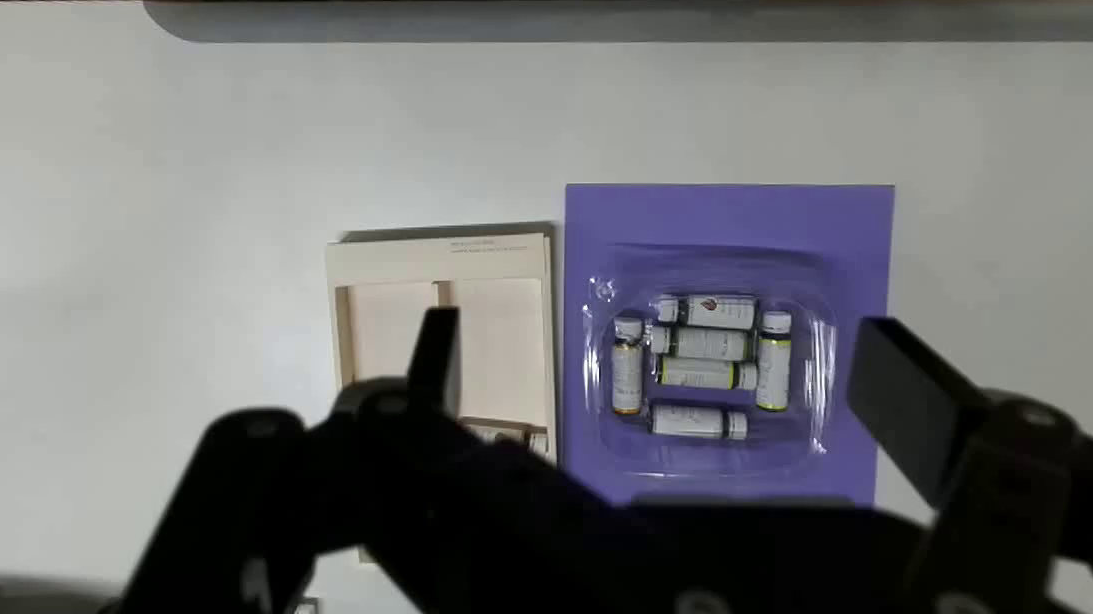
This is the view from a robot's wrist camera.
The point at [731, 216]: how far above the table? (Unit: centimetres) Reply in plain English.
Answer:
Relative to the table, the height of the point at [731, 216] is 0 cm.
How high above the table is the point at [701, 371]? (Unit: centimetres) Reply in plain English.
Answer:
The point at [701, 371] is 4 cm above the table.
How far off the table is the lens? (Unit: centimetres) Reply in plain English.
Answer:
The camera is 61 cm above the table.
